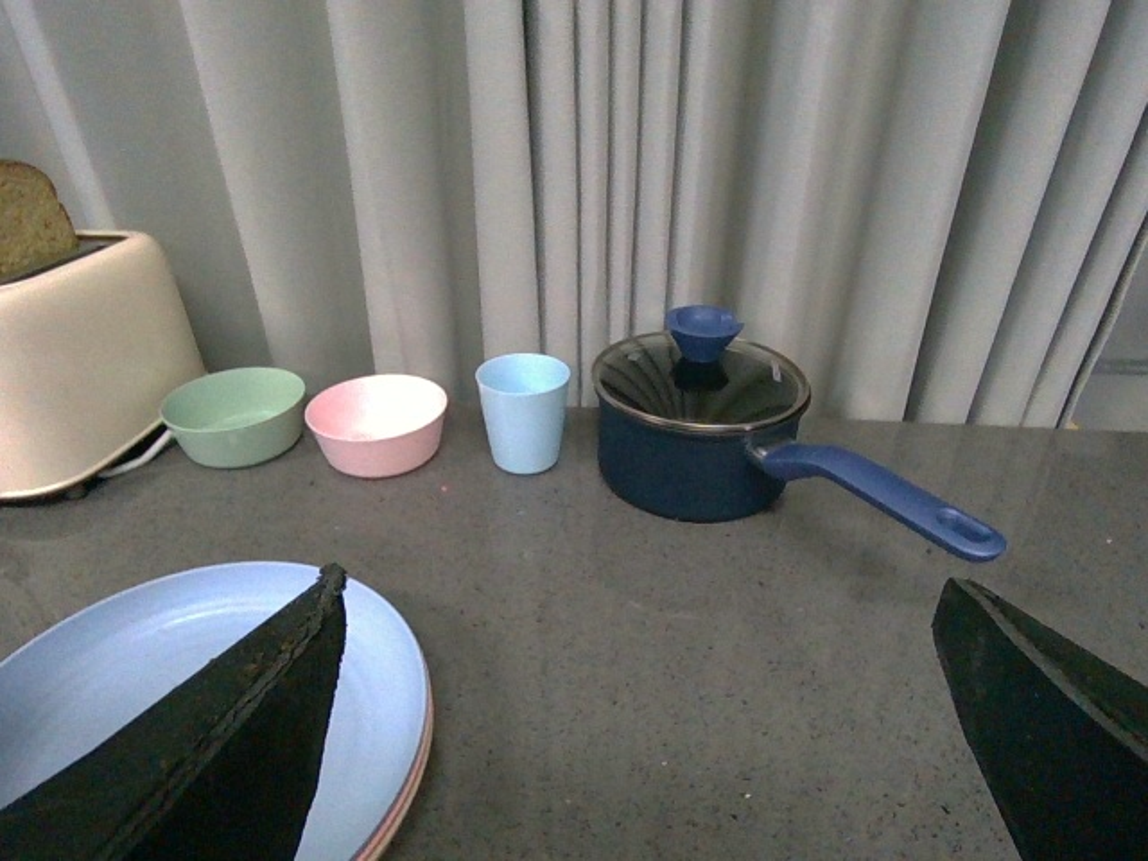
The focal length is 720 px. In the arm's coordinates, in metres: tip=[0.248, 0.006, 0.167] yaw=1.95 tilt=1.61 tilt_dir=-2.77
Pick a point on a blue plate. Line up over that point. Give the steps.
Blue plate: at (142, 664)
Spot straight below the gripper: below the picture
Gap right in the picture ≈ -0.262 m
Gap up in the picture ≈ 0.221 m
Picture right, in the arm's axes = (cos(yaw), sin(yaw)) = (cos(1.95), sin(1.95)) = (-0.370, 0.929)
Picture up, in the arm's axes = (-sin(yaw), cos(yaw)) = (-0.929, -0.370)
Move = gap right × picture right + gap up × picture up = -0.262 × (-0.370, 0.929) + 0.221 × (-0.929, -0.370) = (-0.108, -0.325) m
Goal = tip + move = (0.248, 0.006) + (-0.108, -0.325) = (0.140, -0.319) m
Distance to move = √((-0.108)² + (-0.325)²) = 0.342 m
Lined up to begin with (within 0.02 m)? 0.342 ≥ 0.02, so no
